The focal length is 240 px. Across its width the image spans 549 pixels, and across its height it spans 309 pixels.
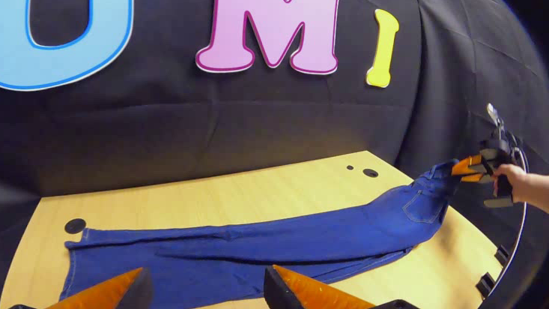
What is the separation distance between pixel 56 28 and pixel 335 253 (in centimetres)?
65.0

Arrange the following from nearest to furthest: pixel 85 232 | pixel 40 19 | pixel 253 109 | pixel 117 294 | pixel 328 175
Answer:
pixel 117 294 → pixel 40 19 → pixel 85 232 → pixel 253 109 → pixel 328 175

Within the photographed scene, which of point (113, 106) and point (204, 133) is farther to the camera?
point (204, 133)

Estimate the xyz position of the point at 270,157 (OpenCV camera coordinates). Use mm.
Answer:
(-12, 10, 652)

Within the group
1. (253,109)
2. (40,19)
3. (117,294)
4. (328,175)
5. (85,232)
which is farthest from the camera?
(328,175)

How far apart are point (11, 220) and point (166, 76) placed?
600 mm

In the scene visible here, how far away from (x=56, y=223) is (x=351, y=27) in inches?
34.73

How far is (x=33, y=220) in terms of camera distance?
1.023 feet

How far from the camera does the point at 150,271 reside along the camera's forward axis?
306 mm

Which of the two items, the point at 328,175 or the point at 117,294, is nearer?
the point at 117,294

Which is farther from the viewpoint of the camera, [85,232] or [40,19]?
[85,232]

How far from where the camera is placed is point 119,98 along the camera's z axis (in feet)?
1.115

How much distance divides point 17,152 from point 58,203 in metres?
0.197

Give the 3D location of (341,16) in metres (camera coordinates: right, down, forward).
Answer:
(0.189, -0.369, 0.476)

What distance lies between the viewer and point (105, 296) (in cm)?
8.0

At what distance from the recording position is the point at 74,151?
0.349 meters

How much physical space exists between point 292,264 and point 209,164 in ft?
1.077

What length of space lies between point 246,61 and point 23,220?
28.35 inches

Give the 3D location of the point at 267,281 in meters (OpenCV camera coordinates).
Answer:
(0.001, 0.096, 0.141)

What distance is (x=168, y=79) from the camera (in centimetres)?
37.0

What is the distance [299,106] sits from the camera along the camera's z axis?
1.907 ft

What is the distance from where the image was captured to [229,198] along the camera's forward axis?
0.543 meters

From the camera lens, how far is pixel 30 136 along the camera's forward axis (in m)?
0.269
